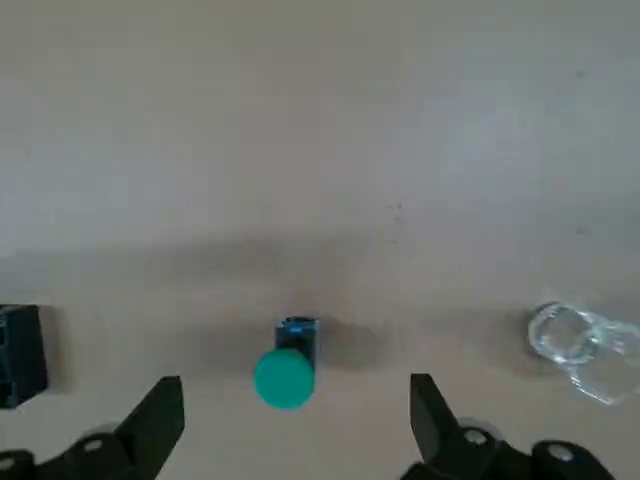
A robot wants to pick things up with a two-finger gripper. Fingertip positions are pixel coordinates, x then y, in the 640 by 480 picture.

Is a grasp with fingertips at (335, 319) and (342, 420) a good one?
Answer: No

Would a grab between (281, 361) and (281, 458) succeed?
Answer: No

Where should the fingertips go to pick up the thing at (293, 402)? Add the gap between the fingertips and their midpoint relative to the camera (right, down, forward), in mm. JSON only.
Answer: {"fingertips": [[251, 343], [332, 379]], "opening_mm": 61, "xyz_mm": [-20, 83, 267]}

